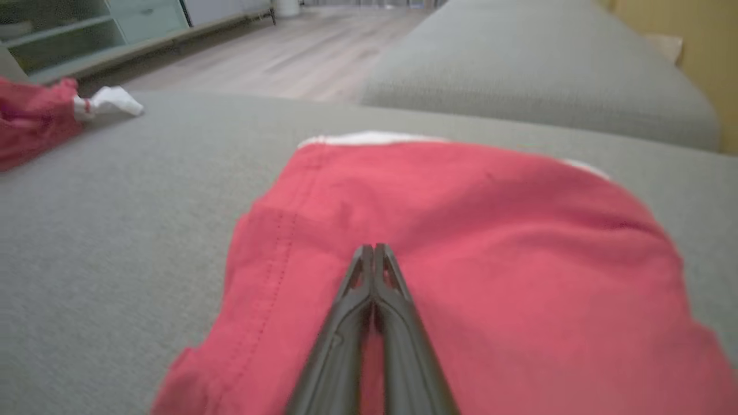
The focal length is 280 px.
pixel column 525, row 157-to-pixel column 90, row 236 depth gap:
2.3 in
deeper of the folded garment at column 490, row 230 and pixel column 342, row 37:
pixel column 342, row 37
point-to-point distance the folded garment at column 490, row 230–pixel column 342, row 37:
98.8 in
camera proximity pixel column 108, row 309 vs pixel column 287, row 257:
pixel column 287, row 257
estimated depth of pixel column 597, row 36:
21.4 in
